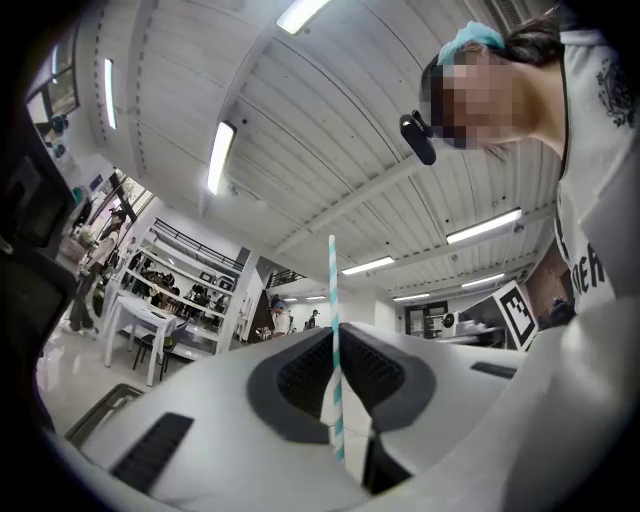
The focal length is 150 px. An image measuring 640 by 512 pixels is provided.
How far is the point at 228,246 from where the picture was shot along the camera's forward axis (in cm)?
592.4

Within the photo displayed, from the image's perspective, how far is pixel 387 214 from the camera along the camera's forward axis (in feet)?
6.606

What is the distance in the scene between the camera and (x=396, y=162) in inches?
54.15

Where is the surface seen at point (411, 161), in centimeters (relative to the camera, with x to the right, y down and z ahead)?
(83.5, -90.5, 125.1)

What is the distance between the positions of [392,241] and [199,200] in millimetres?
3369

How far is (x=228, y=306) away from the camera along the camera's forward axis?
88.06 inches

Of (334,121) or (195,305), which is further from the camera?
(195,305)

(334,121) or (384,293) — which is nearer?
(334,121)

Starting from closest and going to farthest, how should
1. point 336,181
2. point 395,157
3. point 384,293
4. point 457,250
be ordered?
1. point 395,157
2. point 336,181
3. point 457,250
4. point 384,293

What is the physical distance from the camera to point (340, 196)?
1899 mm

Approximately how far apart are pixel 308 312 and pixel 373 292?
2327 millimetres

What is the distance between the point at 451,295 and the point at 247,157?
250.55 inches

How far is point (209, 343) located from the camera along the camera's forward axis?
213.4 cm

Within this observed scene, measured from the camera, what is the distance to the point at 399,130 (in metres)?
1.088

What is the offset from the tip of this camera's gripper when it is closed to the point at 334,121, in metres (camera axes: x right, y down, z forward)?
(0.058, -1.262, 1.021)

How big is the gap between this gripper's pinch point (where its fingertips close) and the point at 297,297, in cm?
564.7

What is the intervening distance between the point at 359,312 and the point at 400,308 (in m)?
1.903

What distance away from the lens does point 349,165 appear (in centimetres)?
151.1

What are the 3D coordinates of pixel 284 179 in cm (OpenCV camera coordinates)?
(-54.5, -93.1, 177.4)

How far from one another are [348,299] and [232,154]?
4.493 metres

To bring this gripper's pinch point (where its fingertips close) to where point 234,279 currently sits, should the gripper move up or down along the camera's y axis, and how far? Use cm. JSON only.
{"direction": "down", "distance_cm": 46.6}

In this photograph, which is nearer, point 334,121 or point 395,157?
point 334,121

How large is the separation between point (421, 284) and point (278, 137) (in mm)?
4648

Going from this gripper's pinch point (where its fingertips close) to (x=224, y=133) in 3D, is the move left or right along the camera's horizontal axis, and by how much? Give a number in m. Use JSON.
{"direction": "left", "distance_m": 0.921}

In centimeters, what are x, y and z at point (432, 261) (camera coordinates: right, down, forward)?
(224.3, 19.4, 284.2)

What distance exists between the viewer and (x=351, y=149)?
53.20 inches

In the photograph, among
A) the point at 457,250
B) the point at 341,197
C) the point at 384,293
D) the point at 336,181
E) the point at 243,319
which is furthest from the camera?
the point at 384,293
